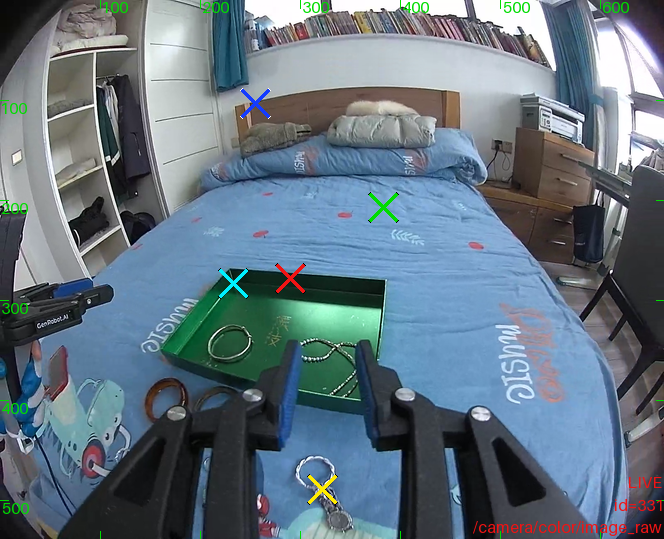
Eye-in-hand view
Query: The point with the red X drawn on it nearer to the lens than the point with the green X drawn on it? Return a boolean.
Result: True
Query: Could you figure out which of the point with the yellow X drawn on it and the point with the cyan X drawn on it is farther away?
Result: point with the cyan X drawn on it
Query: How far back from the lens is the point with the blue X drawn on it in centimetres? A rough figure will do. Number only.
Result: 147
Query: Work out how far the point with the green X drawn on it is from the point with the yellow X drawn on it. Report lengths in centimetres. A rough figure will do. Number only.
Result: 77
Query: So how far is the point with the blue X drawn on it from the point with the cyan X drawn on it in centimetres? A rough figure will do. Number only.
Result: 165
